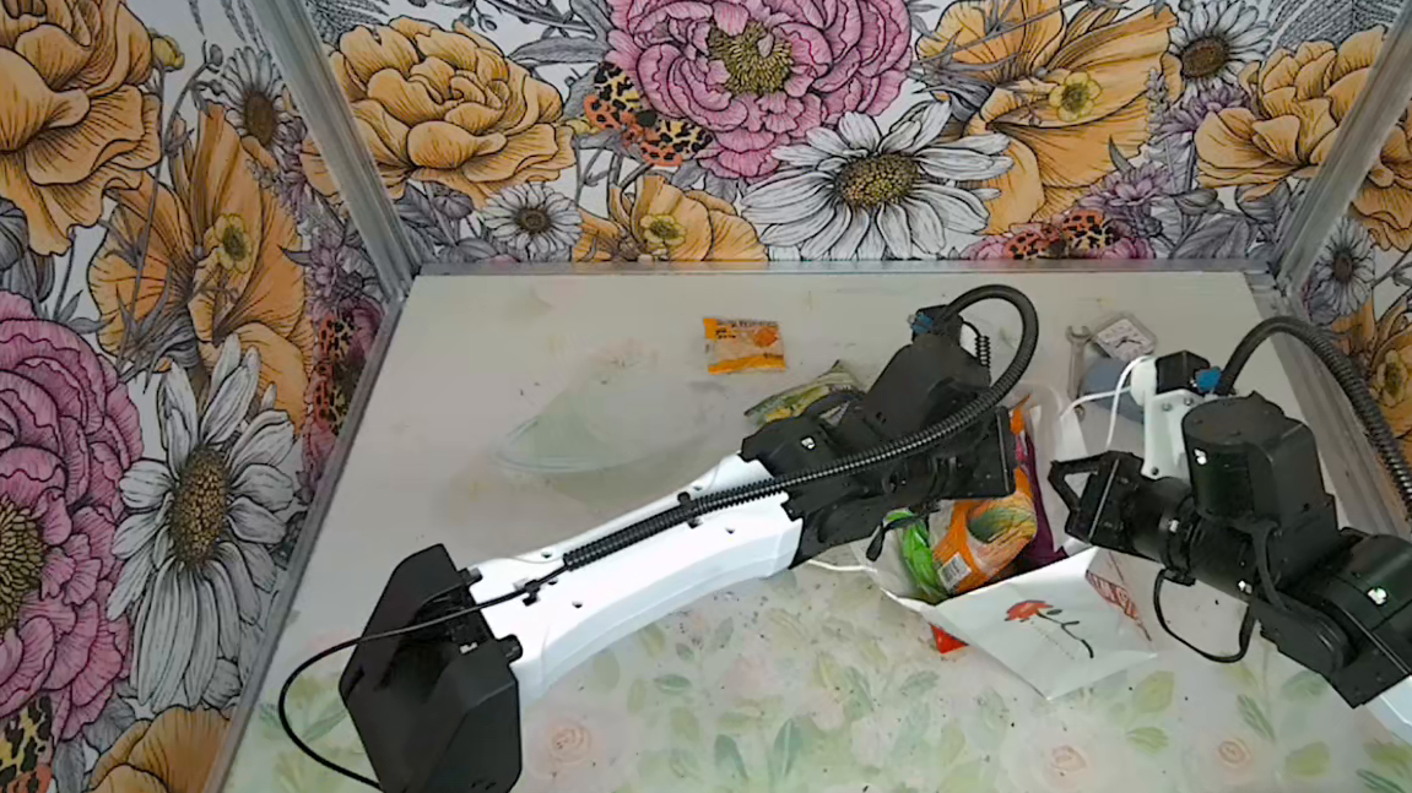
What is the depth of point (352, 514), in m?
0.99
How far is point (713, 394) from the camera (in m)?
1.10
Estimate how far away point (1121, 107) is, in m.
1.09
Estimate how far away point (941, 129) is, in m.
1.10
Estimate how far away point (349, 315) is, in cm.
113.4
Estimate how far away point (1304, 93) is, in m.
1.08
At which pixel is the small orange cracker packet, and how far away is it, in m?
(732, 343), 1.122 m
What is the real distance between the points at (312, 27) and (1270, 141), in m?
1.10
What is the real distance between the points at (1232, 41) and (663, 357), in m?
0.74
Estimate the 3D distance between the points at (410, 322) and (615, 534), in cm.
78.0
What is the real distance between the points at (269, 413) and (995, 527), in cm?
74.9
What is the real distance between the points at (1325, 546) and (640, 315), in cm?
83.6
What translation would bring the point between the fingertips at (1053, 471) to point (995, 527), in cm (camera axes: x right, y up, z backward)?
-4.9, -4.1, 1.8
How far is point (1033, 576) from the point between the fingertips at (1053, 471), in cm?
10.0
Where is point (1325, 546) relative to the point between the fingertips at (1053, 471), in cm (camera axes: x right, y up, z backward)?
10.7, -1.9, 19.6
